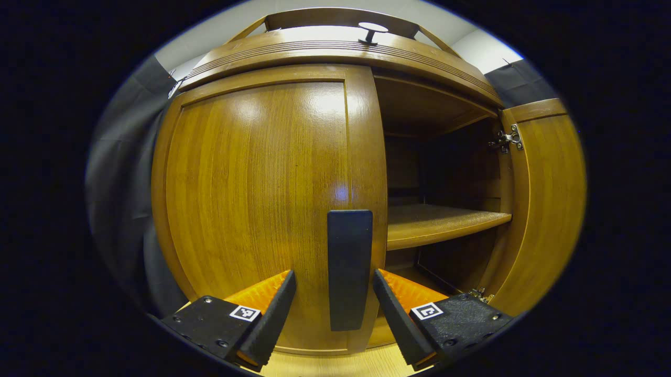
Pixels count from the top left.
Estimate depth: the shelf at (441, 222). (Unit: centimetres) Close to 19.9 centimetres.
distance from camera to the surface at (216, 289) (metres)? 0.135 metres from the camera.
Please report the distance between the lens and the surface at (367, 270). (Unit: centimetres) Its depth is about 12.4 centimetres.
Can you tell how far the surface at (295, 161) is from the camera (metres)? That's 0.139 metres.
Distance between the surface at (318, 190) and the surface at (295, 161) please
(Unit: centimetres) Just about 3.5 centimetres.
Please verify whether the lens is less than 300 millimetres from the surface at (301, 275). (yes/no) yes
